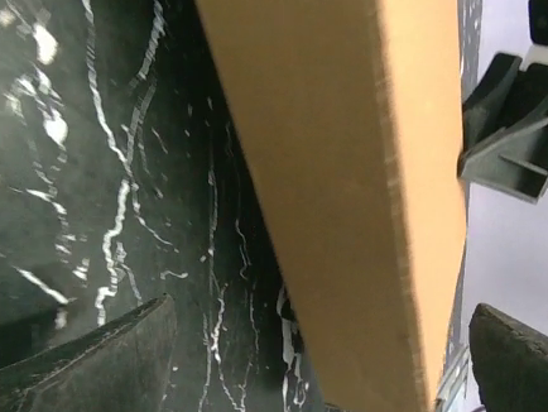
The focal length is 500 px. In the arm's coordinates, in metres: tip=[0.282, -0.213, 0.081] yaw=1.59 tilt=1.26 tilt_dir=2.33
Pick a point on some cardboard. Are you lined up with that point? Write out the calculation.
Cardboard: at (332, 38)
Spot straight below the gripper: (152, 290)
Offset right in the picture: about 0.012 m
Offset up in the picture: about 0.081 m
Picture right, in the arm's axes = (cos(yaw), sin(yaw)) = (cos(1.59), sin(1.59)) = (-0.019, 1.000)
Picture up, in the arm's axes = (-sin(yaw), cos(yaw)) = (-1.000, -0.019)
Move = offset right * picture right + offset up * picture up = 0.012 * (-0.019, 1.000) + 0.081 * (-1.000, -0.019) = (-0.081, 0.010) m
Goal = tip + move = (0.282, -0.213) + (-0.081, 0.010) = (0.201, -0.203) m
Distance to move = sqrt((-0.081)^2 + 0.010^2) = 0.082 m
Lined up (within 0.02 m)? 0.082 >= 0.02, so no
